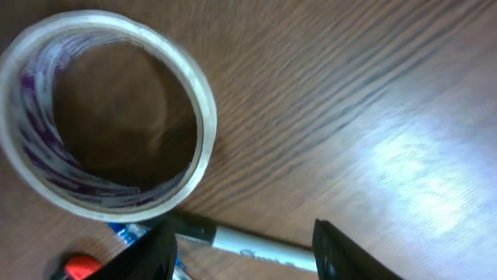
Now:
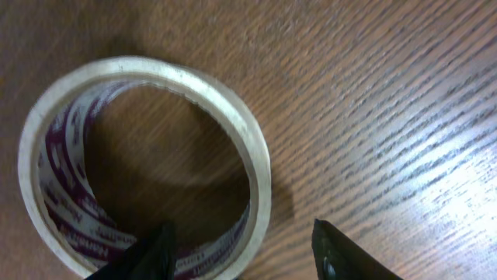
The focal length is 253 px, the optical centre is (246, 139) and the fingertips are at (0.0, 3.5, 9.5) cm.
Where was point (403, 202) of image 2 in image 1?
[319, 144]
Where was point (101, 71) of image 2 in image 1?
[70, 22]
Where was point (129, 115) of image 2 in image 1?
[96, 69]
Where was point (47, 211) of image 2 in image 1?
[22, 146]
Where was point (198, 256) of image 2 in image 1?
[154, 191]
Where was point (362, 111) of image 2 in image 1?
[288, 70]
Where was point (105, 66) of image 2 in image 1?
[73, 17]
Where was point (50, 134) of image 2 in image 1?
[22, 77]
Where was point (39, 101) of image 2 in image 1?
[12, 45]
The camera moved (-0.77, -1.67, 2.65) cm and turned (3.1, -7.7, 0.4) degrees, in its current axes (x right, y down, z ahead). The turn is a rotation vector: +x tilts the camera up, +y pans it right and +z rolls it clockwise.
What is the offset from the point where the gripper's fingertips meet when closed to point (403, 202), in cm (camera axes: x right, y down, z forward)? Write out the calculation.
Same point in image 1: (319, 144)
Lens distortion: small
With the camera's turn undone = (319, 144) rotated by (-3.1, 7.7, -0.4) degrees = (358, 158)
Parallax in x = 358 - 403 = -45 px
Pixels from centre = 358 - 246 = 112 px
Depth = (focal length * move right - pixels from centre * move ahead) / parallax = (253 * (-0.77) - 112 * 2.65) / (-45) = (-194.81 - 296.8) / (-45) = -491.61 / (-45) = 10.9 cm
Right of the camera ~ 6.9 cm
Down from the camera ~ 2.8 cm
Offset = (right, down, depth) - fingertips = (6.9, 2.8, 10.9) - (0.0, 3.5, 9.5) = (6.9, -0.7, 1.4) cm
Between the fingers? no
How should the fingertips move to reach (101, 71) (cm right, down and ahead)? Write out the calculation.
Same point in image 1: (70, 22)
Lens distortion: small
With the camera's turn undone = (70, 22) rotated by (-3.1, 7.7, -0.4) degrees = (119, 47)
Parallax in y = 47 - 71 = -24 px
Pixels from centre = 47 - 139 = -92 px
Depth = (focal length * move down - pixels from centre * move ahead) / parallax = (253 * (-1.67) - (-92) * 2.65) / (-24) = (-422.51 - (-243.8)) / (-24) = -178.71 / (-24) = 7.4 cm
Right of the camera = (x - centre x) * depth / focal length = (101 - 246) * 7.4 / 253 = -4.2 cm
Down from the camera = (y - centre y) * depth / focal length = (71 - 139) * 7.4 / 253 = -2.0 cm
Offset = (right, down, depth) - fingertips = (-4.2, -2.0, 7.4) - (0.0, 3.5, 9.5) = (-4.2, -5.5, -2.1) cm
Between the fingers? no
